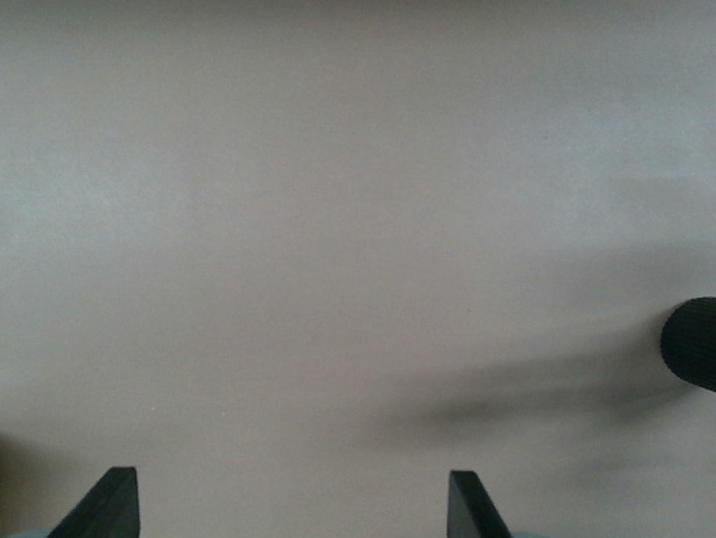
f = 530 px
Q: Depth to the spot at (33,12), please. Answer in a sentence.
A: The camera is separated from the spot at (33,12) by 534 mm.
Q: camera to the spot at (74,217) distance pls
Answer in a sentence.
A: Relative to the camera, the spot at (74,217) sits at a depth of 544 mm.
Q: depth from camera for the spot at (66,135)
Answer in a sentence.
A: From the lens, the spot at (66,135) is about 541 mm away.
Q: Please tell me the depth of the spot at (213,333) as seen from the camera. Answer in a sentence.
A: The spot at (213,333) appears at a camera distance of 558 mm.
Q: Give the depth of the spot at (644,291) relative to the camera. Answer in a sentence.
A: From the lens, the spot at (644,291) is about 581 mm away.
